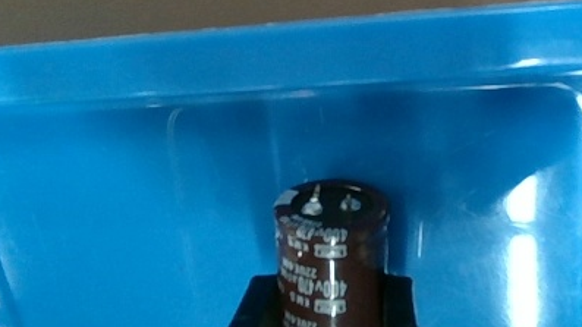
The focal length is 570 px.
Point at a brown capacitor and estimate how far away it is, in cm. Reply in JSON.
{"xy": [329, 277], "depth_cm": 13.8}
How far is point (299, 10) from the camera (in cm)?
15.2
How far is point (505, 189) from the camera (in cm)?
15.6
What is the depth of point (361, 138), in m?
0.157
